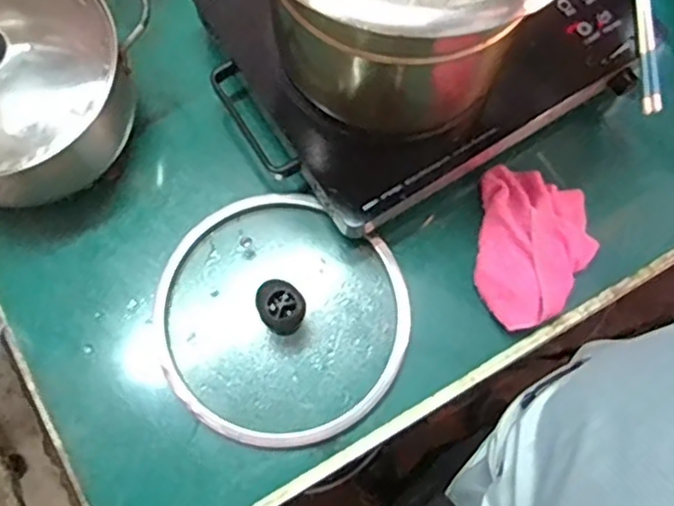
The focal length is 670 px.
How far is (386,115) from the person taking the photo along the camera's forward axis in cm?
65.5

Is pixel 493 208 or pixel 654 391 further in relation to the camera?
pixel 493 208

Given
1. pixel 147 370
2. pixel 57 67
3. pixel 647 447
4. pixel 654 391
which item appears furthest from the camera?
pixel 57 67

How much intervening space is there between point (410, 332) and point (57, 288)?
35.4 centimetres

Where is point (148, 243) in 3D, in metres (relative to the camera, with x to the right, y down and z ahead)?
(-0.193, -0.010, 0.684)

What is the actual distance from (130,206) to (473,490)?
1.420 feet

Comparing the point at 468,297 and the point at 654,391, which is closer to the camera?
the point at 654,391

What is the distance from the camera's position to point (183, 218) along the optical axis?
0.69 m

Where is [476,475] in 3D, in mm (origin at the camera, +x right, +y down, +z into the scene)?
(113, 180, 540)

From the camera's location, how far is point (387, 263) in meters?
0.67

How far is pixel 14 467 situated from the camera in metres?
0.81

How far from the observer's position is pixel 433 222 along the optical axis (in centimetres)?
68.5

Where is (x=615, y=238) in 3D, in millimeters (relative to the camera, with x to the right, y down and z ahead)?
(428, -22, 1027)

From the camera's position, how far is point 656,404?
35.5cm

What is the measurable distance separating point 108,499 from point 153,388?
0.356 ft

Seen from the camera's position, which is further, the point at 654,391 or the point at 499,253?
the point at 499,253

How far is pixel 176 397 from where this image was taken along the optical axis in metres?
0.63

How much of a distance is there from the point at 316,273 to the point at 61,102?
13.52 inches

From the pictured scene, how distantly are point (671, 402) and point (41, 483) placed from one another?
733mm

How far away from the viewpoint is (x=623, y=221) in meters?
1.01

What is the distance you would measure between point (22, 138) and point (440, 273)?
0.46m

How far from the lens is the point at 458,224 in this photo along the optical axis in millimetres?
693

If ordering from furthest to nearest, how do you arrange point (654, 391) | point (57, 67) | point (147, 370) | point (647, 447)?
point (57, 67) > point (147, 370) > point (654, 391) > point (647, 447)
